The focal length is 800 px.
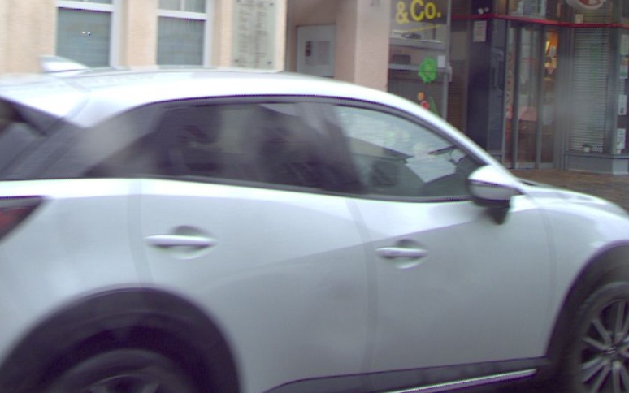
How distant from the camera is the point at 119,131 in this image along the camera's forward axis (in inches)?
106

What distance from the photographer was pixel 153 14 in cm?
811

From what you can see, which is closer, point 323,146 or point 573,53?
point 323,146

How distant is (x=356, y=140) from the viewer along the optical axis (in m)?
3.31

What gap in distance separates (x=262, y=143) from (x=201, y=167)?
350 millimetres

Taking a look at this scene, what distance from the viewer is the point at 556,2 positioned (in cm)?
1337

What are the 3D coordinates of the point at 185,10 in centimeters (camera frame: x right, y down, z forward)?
(-139, -193, 846)

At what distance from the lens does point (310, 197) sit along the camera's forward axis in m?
2.99

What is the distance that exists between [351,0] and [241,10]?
167cm

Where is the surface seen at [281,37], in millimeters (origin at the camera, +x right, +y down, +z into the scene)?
(-444, -2056, 10710)

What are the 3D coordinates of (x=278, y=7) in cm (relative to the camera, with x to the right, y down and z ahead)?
(-41, -205, 896)

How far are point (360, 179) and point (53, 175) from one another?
51.5 inches

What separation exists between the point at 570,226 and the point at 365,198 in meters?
1.19

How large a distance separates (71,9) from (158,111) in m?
5.34

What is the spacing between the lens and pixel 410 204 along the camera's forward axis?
10.9 ft

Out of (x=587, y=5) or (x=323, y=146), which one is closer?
(x=323, y=146)

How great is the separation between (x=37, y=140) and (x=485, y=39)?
414 inches

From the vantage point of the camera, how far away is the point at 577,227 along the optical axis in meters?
3.88

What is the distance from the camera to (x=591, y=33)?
44.0 ft

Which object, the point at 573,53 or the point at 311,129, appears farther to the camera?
the point at 573,53

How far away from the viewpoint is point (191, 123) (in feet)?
9.39
